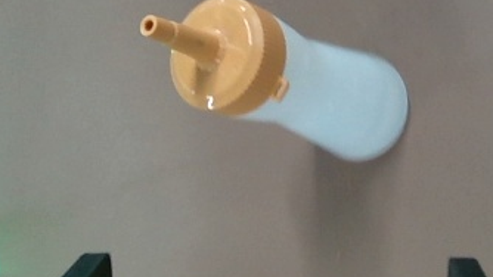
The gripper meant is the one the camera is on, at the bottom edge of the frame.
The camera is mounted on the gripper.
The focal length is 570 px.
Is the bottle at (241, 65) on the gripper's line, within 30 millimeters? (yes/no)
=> No
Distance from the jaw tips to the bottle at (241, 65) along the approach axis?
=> Approx. 8.2 centimeters
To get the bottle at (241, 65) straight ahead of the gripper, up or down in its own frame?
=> Up
